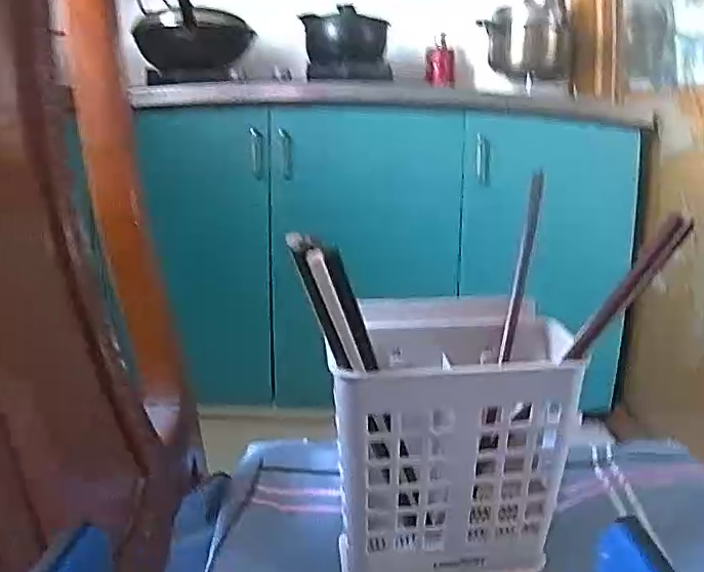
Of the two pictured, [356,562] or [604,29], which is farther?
[604,29]

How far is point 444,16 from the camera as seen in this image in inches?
69.23

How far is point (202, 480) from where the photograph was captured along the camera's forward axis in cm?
44.2

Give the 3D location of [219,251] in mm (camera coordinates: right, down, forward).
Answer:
(-299, -81, 1408)

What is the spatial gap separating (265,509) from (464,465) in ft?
0.53

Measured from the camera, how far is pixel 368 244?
140.9 cm

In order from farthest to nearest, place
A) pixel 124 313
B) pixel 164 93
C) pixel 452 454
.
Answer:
pixel 164 93 > pixel 124 313 > pixel 452 454

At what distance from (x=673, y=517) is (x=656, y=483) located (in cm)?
4.4

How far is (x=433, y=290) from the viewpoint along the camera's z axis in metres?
1.43

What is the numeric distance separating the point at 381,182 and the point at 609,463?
99.1 cm

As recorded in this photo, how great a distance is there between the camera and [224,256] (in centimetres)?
141.1

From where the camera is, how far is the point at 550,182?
1372 mm

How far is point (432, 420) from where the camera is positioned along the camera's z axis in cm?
33.5

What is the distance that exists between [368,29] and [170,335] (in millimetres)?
1295

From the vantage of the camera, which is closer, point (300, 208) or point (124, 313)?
point (124, 313)

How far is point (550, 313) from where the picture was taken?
1.45 meters

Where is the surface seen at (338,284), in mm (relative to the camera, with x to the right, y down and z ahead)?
(-6, -1, 291)

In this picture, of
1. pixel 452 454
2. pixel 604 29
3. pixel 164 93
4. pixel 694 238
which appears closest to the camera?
pixel 452 454

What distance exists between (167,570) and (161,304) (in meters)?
0.18

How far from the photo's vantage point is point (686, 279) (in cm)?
119.7

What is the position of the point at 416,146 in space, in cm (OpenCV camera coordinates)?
(14.0, -30.8, 135.4)

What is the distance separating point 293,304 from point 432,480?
111.2 centimetres

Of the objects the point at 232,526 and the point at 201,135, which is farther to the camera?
the point at 201,135
